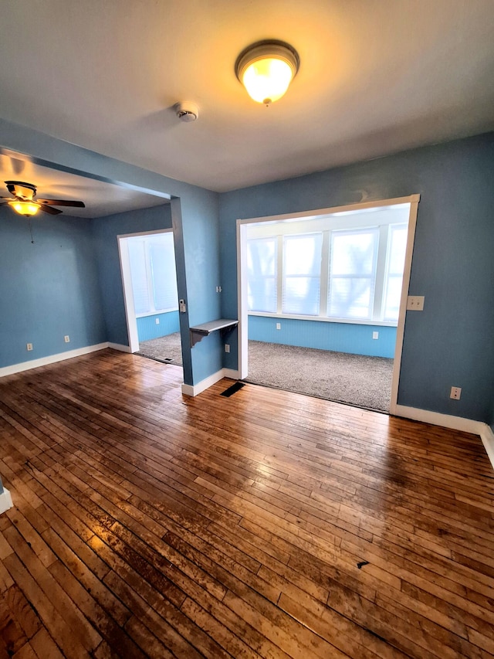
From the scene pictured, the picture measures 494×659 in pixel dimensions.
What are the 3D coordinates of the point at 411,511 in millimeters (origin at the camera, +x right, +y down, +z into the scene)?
(1085, 1194, 1684)

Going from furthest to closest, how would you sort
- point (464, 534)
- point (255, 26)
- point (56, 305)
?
point (56, 305), point (464, 534), point (255, 26)

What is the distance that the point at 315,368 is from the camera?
13.7 ft

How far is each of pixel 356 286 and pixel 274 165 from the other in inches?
114

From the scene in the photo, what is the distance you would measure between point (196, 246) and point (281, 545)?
2.91m

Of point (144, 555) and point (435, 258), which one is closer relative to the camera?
point (144, 555)

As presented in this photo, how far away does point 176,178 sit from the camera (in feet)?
9.03

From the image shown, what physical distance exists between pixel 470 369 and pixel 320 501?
72.8 inches

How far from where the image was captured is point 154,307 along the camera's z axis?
19.8 ft

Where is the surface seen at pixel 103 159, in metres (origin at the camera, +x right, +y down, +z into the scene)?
(-1.21, -1.44, 2.17)

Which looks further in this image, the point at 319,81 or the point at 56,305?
the point at 56,305

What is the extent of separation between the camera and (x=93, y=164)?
210 centimetres

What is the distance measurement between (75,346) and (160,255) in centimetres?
270

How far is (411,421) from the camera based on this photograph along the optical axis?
264cm

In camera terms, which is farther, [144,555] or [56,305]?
[56,305]

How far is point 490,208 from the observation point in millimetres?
2105

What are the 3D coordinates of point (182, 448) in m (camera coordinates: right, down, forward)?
(-0.58, 1.08, 2.31)

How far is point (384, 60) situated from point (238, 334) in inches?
111

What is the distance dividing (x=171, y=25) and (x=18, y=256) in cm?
442

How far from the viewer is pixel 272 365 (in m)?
4.27

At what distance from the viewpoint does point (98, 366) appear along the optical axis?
14.3ft

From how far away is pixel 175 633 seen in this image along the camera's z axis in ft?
3.71

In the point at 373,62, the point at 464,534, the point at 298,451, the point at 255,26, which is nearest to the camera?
the point at 255,26
